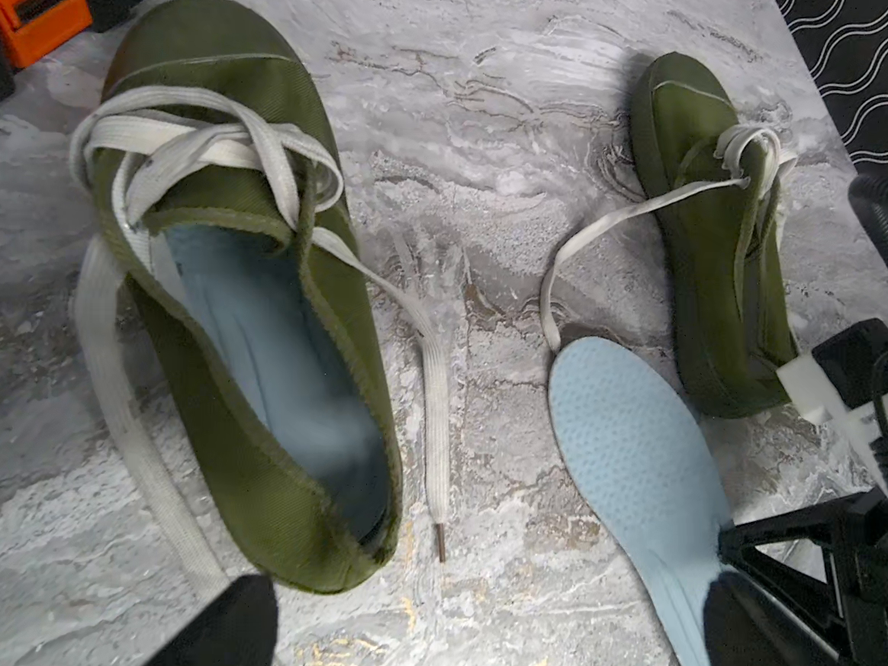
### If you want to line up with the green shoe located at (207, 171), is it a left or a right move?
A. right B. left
B

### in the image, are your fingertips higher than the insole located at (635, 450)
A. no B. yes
A

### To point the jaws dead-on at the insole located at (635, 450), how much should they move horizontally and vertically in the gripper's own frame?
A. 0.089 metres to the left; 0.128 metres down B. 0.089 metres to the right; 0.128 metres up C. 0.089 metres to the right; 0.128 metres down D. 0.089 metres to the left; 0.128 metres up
C

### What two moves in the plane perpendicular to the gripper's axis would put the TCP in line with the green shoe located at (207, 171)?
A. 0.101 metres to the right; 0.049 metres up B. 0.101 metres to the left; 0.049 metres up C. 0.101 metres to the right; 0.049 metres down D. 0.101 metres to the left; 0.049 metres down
B

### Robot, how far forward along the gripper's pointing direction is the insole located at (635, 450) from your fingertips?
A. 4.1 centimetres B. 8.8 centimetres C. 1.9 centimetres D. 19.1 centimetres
D

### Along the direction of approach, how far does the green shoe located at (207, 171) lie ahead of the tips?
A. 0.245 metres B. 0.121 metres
B

